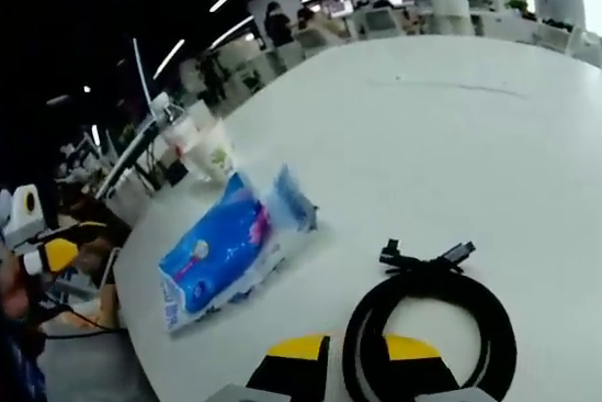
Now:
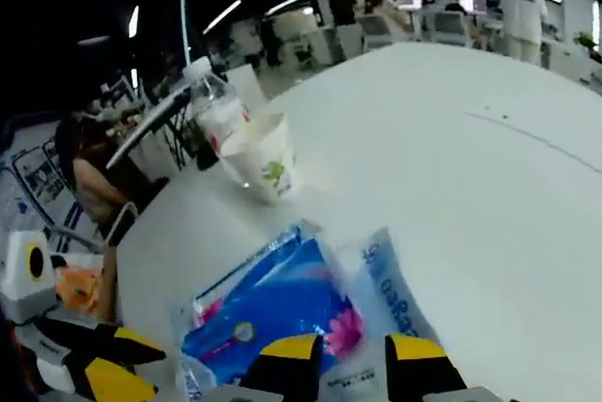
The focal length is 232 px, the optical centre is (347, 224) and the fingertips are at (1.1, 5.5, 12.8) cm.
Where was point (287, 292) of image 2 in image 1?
[225, 215]
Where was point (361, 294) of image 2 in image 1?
[270, 203]
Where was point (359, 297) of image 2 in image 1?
[268, 203]
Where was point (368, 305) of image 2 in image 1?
[277, 210]
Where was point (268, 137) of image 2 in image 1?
[211, 133]
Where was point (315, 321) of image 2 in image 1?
[244, 229]
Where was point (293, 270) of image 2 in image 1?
[228, 197]
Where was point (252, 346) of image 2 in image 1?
[209, 261]
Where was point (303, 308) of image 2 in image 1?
[236, 221]
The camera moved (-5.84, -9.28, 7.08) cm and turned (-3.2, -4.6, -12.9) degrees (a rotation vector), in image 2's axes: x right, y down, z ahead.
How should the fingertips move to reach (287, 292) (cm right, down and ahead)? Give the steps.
In image 1: (225, 215)
Lens distortion: too large to triangulate
Estimated depth: about 14.6 cm
Right of the camera: about -4.0 cm
Down from the camera: about 4.5 cm
Offset = (right, down, depth) - fingertips = (-4.0, 4.5, 14.6) - (1.1, 5.5, 12.8) = (-5.1, -1.0, 1.8) cm
Between the fingers? no
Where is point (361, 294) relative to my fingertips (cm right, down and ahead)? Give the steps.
In image 1: (270, 203)
Lens distortion: small
Corrected for the turn = (270, 203) rotated by (3.2, 4.6, 12.9) degrees = (297, 176)
Parallax in y = 176 - 294 = -118 px
Pixels from centre = 176 - 224 = -48 px
Depth = (focal length * move down - pixels from centre * move ahead) / parallax = (232 * (-9.28) - (-48) * 7.08) / (-118) = (-2152.96 - (-339.84)) / (-118) = -1813.12 / (-118) = 15.4 cm
Right of the camera: about 0.9 cm
Down from the camera: about 4.8 cm
Offset = (right, down, depth) - fingertips = (0.9, 4.8, 15.4) - (1.1, 5.5, 12.8) = (-0.2, -0.7, 2.6) cm
Between the fingers? no
